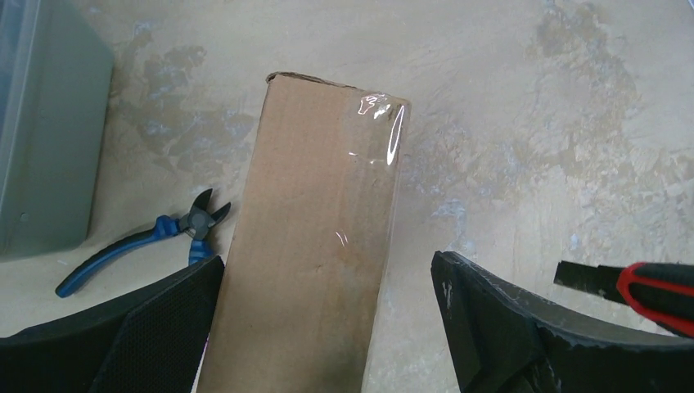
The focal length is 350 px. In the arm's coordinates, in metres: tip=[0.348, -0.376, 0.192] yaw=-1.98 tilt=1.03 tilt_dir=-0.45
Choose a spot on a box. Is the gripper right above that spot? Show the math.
Box: at (290, 336)
Going straight down, the gripper lands at: (333, 257)
Gap right in the picture ≈ -0.016 m
Gap up in the picture ≈ -0.029 m
Picture right, in the arm's axes = (cos(yaw), sin(yaw)) = (cos(-1.98), sin(-1.98)) = (-0.398, -0.917)
Picture up, in the arm's axes = (-sin(yaw), cos(yaw)) = (0.917, -0.398)
Move = gap right * picture right + gap up * picture up = -0.016 * (-0.398, -0.917) + (-0.029) * (0.917, -0.398) = (-0.020, 0.026) m
New position = tip + move = (0.348, -0.376) + (-0.020, 0.026) = (0.328, -0.350) m
Length of the move = sqrt((-0.020)^2 + 0.026^2) = 0.033 m
Lined up (within 0.02 m)? 0.033 >= 0.02, so no
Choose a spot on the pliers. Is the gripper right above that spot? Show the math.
Pliers: at (196, 223)
Going straight down, the gripper lands at: (333, 257)
Gap right in the picture ≈ -0.113 m
Gap up in the picture ≈ 0.032 m
Picture right, in the arm's axes = (cos(yaw), sin(yaw)) = (cos(-1.98), sin(-1.98)) = (-0.398, -0.917)
Picture up, in the arm's axes = (-sin(yaw), cos(yaw)) = (0.917, -0.398)
Move = gap right * picture right + gap up * picture up = -0.113 * (-0.398, -0.917) + 0.032 * (0.917, -0.398) = (0.074, 0.091) m
New position = tip + move = (0.348, -0.376) + (0.074, 0.091) = (0.422, -0.285) m
Length of the move = sqrt(0.074^2 + 0.091^2) = 0.117 m
Lined up (within 0.02 m)? 0.117 >= 0.02, so no
